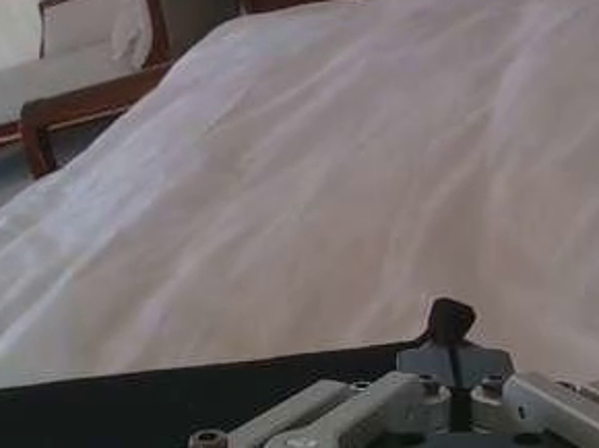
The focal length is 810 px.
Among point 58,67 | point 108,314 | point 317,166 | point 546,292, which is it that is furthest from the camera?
point 58,67

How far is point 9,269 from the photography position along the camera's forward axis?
88.8cm

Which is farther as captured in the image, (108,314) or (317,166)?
(317,166)

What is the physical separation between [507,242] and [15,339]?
1.327 ft

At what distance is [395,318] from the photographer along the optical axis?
54.9 centimetres

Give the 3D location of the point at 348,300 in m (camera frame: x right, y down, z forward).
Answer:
(0.036, 0.055, 0.588)

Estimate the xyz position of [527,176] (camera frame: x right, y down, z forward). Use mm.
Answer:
(183, -38, 633)

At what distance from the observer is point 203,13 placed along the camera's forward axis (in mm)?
3308

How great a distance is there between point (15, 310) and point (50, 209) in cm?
28.9

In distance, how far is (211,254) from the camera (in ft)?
2.374

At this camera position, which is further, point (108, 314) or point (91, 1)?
point (91, 1)

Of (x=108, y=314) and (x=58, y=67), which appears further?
(x=58, y=67)

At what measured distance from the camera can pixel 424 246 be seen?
23.86 inches

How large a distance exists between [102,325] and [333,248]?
0.195 metres

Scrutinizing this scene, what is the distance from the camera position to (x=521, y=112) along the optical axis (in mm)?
739

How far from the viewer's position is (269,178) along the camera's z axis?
834 millimetres

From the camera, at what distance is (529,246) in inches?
21.88

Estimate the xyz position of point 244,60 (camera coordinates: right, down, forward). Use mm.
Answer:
(-84, -259, 1292)

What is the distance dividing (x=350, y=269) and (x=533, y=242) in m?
0.142

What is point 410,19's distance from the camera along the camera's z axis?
1184mm

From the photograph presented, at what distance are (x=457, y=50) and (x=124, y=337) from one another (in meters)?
0.561

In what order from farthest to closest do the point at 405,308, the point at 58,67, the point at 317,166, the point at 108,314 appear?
the point at 58,67, the point at 317,166, the point at 108,314, the point at 405,308

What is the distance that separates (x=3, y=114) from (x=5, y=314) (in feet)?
9.308
